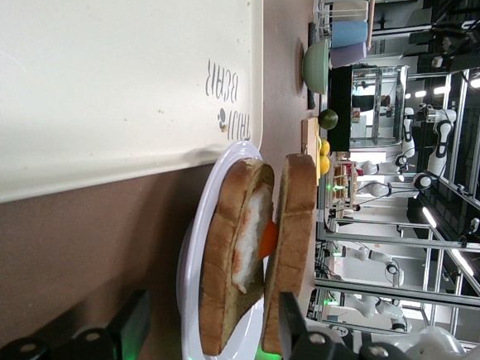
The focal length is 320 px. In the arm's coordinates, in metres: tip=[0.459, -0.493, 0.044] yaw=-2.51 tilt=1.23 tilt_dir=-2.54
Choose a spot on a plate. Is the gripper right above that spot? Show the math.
Plate: at (188, 266)
Spot straight below the gripper: (184, 311)
Gap right in the picture: about 0.006 m
Gap up in the picture: about 0.023 m
Picture right, in the arm's axes = (cos(yaw), sin(yaw)) = (cos(-2.51), sin(-2.51)) = (-0.807, -0.590)
Picture up, in the arm's axes = (-sin(yaw), cos(yaw)) = (0.590, -0.807)
Move = gap right * picture right + gap up * picture up = 0.006 * (-0.807, -0.590) + 0.023 * (0.590, -0.807) = (0.009, -0.022) m
Goal = tip + move = (0.459, -0.493) + (0.009, -0.022) = (0.468, -0.515) m
Length of the move = sqrt(0.009^2 + (-0.022)^2) = 0.024 m
Lined up (within 0.02 m)? 0.024 >= 0.02, so no
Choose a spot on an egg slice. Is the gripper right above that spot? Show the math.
Egg slice: at (249, 238)
Spot straight below the gripper: (184, 311)
Gap right in the picture: about 0.082 m
Gap up in the picture: about 0.019 m
Picture right, in the arm's axes = (cos(yaw), sin(yaw)) = (cos(-2.51), sin(-2.51)) = (-0.807, -0.590)
Picture up, in the arm's axes = (-sin(yaw), cos(yaw)) = (0.590, -0.807)
Move = gap right * picture right + gap up * picture up = 0.082 * (-0.807, -0.590) + 0.019 * (0.590, -0.807) = (-0.055, -0.064) m
Goal = tip + move = (0.459, -0.493) + (-0.055, -0.064) = (0.404, -0.557) m
Length of the move = sqrt((-0.055)^2 + (-0.064)^2) = 0.084 m
Lined up (within 0.02 m)? 0.084 >= 0.02, so no
